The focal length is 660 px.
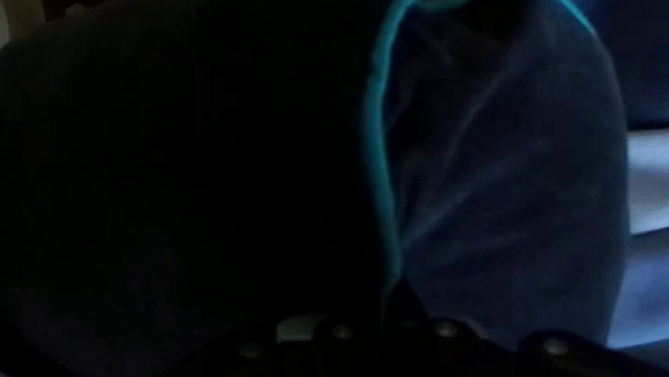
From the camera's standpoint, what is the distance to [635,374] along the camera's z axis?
119 millimetres

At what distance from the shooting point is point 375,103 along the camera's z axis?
0.145 metres

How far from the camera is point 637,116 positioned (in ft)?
1.001

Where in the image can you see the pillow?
(183, 160)

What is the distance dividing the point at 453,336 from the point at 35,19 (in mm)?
505

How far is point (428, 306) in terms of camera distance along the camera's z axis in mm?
155

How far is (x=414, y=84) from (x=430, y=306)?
1.99 inches

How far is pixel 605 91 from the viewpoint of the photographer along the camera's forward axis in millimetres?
174

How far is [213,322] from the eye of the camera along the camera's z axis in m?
0.168

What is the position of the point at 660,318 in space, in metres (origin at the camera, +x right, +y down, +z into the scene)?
(0.130, 0.053, 0.287)

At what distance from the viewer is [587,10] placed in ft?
1.002

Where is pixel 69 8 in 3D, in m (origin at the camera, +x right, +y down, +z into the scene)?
(-0.231, -0.157, 0.557)

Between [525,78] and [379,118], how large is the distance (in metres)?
0.039

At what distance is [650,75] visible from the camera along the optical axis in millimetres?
299

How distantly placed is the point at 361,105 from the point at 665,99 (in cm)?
20.2
